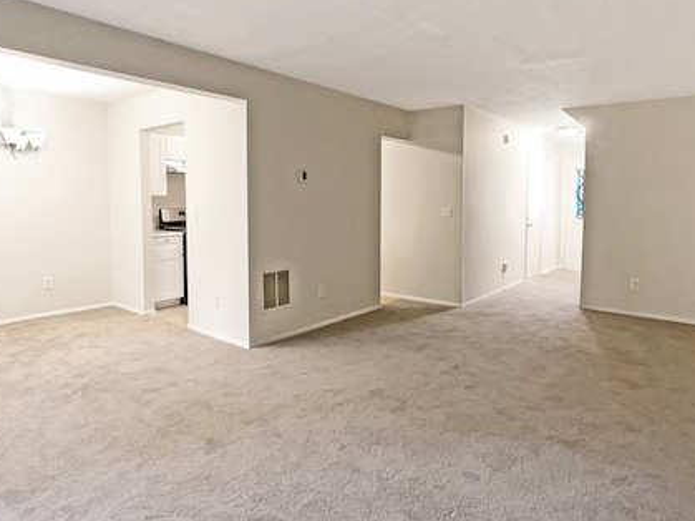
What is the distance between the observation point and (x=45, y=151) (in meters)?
6.15

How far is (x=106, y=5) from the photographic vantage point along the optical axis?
338 centimetres

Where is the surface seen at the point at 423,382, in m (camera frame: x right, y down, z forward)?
(0.56, 0.91, 4.19)

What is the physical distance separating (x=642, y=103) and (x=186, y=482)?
252 inches

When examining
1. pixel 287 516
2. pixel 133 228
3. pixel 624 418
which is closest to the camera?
pixel 287 516

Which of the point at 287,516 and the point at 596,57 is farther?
the point at 596,57

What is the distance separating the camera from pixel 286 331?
5.53 meters

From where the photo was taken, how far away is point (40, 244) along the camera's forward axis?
20.1 ft

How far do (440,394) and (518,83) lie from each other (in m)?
3.39

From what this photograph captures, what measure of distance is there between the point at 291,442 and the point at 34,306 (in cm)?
446

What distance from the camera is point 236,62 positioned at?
15.7 feet

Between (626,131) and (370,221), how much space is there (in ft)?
9.95

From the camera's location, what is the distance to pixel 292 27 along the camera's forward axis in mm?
3903

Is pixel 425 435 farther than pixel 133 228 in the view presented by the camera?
No

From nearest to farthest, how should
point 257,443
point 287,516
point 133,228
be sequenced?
point 287,516
point 257,443
point 133,228

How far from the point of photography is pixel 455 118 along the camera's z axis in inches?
277

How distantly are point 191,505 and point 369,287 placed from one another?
14.9 feet

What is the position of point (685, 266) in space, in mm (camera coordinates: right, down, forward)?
(3624, 91, 6497)

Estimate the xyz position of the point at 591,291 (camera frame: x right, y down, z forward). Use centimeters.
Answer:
(293, 40, 716)

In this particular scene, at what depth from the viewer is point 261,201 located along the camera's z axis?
513 centimetres

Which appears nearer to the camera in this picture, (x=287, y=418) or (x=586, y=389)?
(x=287, y=418)

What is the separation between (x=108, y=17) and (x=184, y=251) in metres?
3.83

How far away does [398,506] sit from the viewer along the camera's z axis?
243 centimetres
